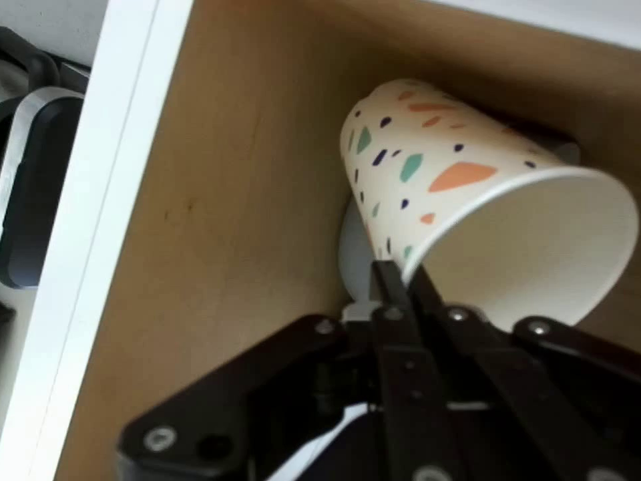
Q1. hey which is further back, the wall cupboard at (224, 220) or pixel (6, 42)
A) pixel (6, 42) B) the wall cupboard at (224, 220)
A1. A)

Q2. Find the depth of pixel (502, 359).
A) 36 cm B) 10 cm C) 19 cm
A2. B)

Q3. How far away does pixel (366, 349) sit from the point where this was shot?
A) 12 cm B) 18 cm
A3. A)

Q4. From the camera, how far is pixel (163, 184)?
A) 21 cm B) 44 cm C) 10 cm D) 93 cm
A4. A)

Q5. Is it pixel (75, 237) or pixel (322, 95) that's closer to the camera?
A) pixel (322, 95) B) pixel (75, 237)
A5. B)

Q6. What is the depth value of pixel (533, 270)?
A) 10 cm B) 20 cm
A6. B)

